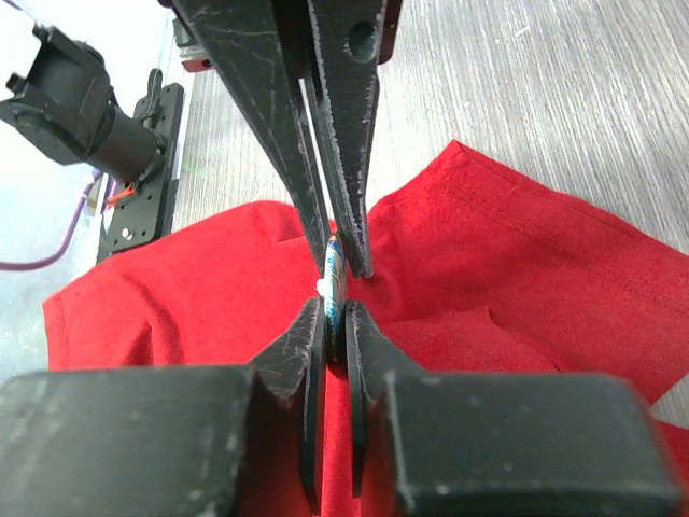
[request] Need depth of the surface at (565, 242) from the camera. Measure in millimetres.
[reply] Depth: 236 millimetres.
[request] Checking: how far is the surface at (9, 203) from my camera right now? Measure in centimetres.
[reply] I'd say 58.2 centimetres.
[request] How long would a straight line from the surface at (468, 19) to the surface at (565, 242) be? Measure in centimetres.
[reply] About 20.2 centimetres, straight-line.
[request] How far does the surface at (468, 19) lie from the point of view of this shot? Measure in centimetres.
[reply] Around 32.8 centimetres.
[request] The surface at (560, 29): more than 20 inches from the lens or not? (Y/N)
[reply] N.
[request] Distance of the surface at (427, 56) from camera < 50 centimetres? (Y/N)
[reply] Y.
